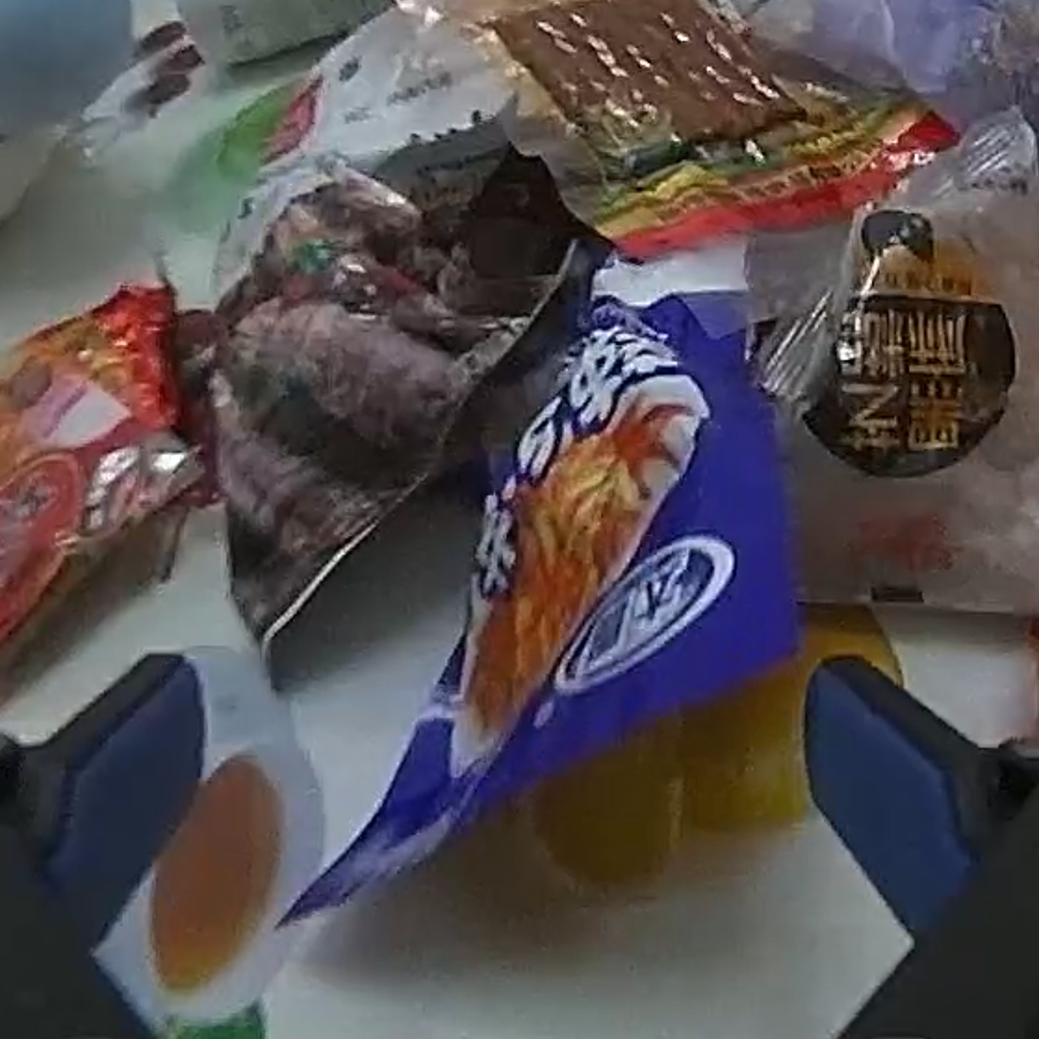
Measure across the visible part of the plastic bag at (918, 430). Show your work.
True size ~ 7.7 cm
Edge pixels: (888, 196), (942, 606)
Size in pixels = sqrt((942 - 888)**2 + (606 - 196)**2) = 414 px
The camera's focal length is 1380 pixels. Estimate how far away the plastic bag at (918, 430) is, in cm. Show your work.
Depth = focal length * true size / size in pixels = 1380 * 7.7 / 414 = 25.7 cm
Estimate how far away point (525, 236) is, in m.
0.288
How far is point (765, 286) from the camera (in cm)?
26.3
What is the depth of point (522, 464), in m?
0.238
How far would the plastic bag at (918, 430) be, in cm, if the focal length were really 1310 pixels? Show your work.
Depth = focal length * true size / size in pixels = 1310 * 7.7 / 414 = 24.4 cm
